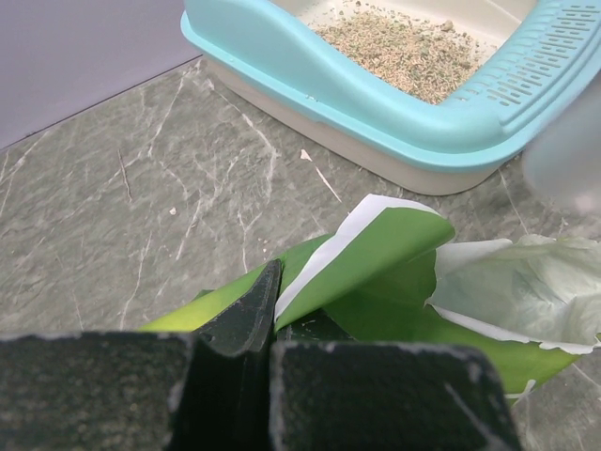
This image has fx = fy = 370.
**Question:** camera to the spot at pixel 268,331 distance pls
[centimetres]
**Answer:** 8.2 cm

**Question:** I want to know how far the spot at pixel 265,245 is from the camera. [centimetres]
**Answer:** 40.7 cm

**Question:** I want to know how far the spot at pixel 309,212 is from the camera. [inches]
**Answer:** 16.4 in

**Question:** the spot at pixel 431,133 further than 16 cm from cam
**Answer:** yes

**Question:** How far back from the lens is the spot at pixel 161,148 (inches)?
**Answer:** 20.2 in

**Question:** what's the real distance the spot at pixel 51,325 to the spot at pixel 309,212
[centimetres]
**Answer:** 31.4 cm

